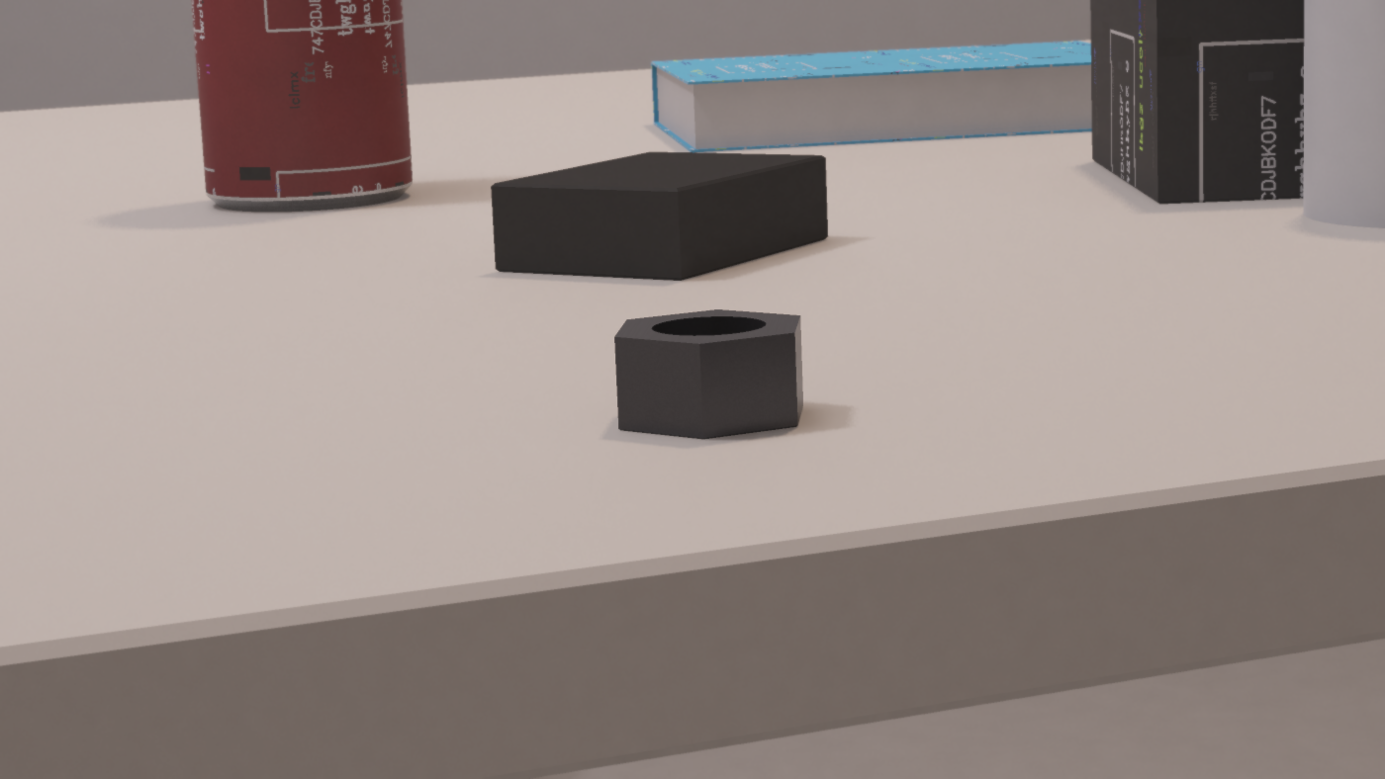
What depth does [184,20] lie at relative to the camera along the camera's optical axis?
376.0 cm

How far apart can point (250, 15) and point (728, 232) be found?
0.218 meters

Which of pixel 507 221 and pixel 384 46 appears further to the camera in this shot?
pixel 384 46

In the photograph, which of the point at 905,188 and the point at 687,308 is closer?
the point at 687,308

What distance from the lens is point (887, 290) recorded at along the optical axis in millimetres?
616

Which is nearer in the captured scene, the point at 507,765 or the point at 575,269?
the point at 507,765

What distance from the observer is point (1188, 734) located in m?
2.839

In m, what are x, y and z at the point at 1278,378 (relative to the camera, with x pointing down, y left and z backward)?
(-0.002, -0.110, -0.492)

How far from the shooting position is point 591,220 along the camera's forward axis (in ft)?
2.139

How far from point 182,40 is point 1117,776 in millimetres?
1813

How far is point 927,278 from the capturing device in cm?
63.1

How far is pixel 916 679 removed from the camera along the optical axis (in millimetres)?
395

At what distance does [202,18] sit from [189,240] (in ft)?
0.307

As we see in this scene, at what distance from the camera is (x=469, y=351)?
21.88 inches

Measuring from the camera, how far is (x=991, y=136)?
96.2 cm

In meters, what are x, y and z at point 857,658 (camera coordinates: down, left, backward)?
(0.040, -0.025, -0.391)

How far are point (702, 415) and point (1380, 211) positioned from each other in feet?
0.962
